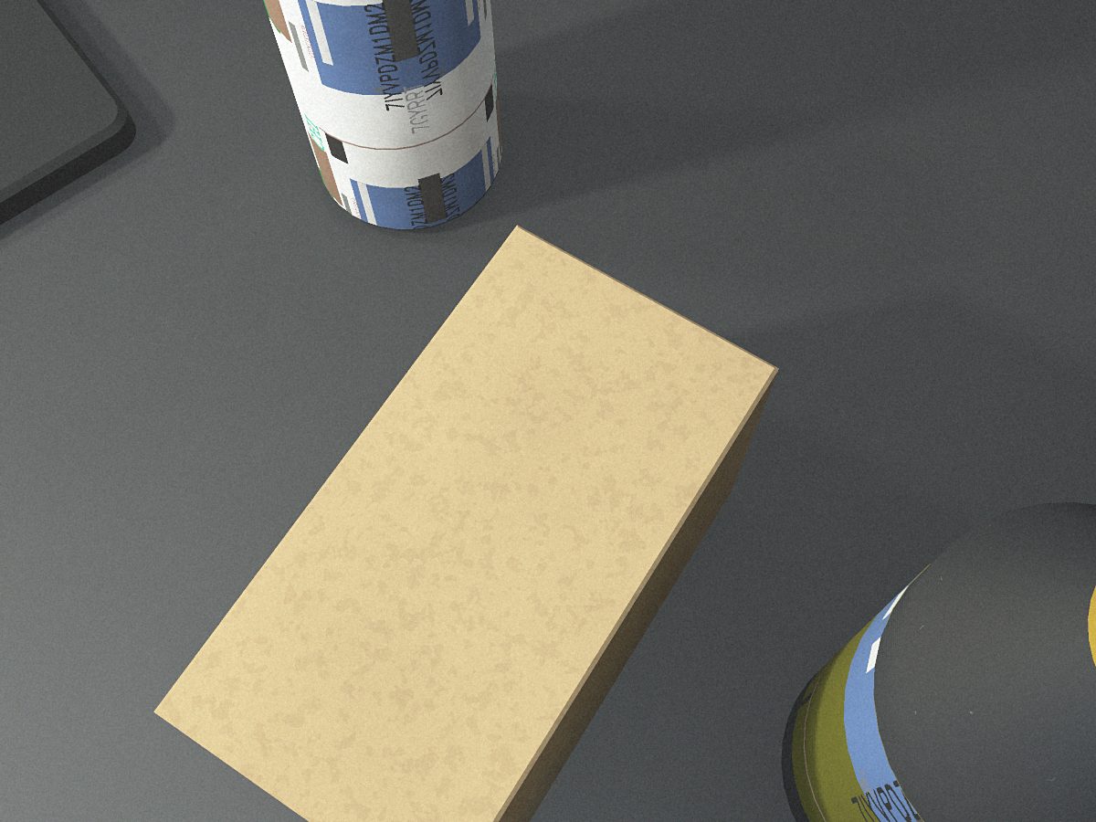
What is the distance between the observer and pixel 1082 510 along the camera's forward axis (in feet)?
0.62

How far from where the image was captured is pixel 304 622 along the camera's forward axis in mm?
221

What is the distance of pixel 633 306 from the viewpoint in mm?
245

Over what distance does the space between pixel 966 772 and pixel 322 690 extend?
109mm

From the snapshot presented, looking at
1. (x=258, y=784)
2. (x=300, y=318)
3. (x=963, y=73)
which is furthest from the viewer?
(x=963, y=73)

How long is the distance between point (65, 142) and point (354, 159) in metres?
0.09

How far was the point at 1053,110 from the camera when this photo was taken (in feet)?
1.17

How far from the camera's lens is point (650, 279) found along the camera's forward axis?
1.103ft

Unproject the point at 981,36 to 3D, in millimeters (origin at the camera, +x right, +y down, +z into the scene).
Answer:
(132, -114, 367)

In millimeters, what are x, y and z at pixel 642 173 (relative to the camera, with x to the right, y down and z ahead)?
(27, -69, 350)

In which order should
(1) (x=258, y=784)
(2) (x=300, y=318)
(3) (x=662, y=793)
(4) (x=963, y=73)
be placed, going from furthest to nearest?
(4) (x=963, y=73)
(2) (x=300, y=318)
(3) (x=662, y=793)
(1) (x=258, y=784)

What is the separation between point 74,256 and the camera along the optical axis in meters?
0.34

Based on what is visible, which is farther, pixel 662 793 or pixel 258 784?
pixel 662 793

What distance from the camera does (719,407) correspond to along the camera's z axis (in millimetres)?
236

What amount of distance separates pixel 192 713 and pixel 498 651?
0.182 ft

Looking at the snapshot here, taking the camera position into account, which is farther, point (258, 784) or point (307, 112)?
point (307, 112)

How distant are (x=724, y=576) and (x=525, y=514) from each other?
9.2 centimetres

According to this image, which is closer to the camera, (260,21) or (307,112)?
(307,112)

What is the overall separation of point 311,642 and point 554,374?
6.9 cm

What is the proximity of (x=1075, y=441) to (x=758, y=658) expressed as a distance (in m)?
0.10

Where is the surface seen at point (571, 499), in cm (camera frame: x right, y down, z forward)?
(0.4, 1.7, 22.9)

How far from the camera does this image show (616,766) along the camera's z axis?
0.938ft

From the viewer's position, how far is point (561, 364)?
240 mm
